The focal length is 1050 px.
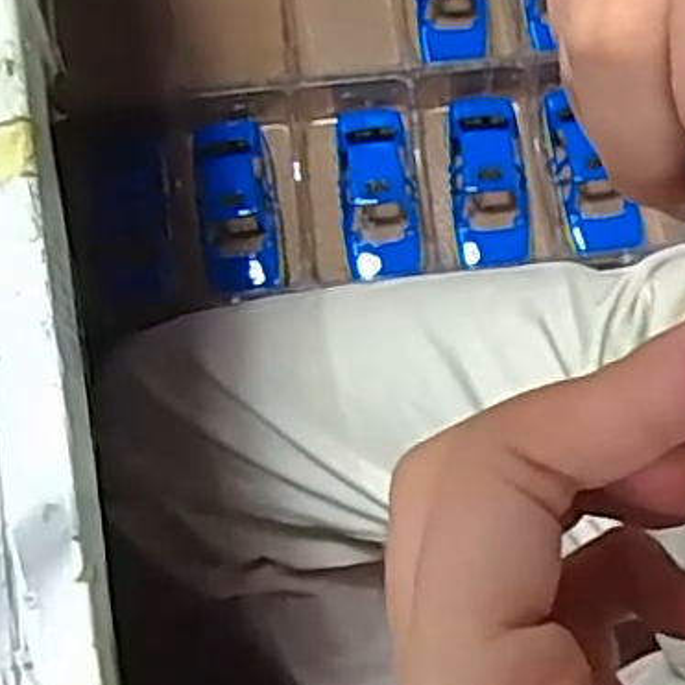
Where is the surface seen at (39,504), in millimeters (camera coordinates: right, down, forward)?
(-75, 40, 271)

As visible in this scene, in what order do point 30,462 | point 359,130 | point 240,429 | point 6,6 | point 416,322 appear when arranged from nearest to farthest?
point 30,462
point 6,6
point 416,322
point 240,429
point 359,130

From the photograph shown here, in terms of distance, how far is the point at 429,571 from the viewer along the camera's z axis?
12.3cm

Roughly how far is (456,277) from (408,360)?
0.055 m

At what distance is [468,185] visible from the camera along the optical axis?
69.3cm

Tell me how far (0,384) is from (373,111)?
0.475 m

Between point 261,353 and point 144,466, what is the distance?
0.117 metres

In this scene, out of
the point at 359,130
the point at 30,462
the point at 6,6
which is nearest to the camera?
the point at 30,462

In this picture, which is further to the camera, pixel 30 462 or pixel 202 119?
pixel 202 119

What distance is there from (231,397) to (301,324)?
5.7 centimetres

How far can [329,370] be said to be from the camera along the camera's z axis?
1.821 feet

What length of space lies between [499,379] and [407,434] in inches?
2.83

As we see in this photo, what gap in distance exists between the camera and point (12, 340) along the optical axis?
28.4 centimetres

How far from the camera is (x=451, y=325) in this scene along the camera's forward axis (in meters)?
0.519

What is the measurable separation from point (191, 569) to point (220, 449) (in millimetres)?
110

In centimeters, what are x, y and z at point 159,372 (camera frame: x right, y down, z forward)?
(-10.1, 1.6, 60.1)

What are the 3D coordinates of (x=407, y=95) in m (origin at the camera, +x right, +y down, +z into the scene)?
(0.045, -0.173, 0.729)

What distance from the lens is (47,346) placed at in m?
0.285

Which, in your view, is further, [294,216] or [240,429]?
[294,216]

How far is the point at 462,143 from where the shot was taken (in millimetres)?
701

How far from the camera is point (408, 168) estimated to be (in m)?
0.705

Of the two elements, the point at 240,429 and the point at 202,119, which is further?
the point at 202,119

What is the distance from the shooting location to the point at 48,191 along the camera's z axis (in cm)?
30.0
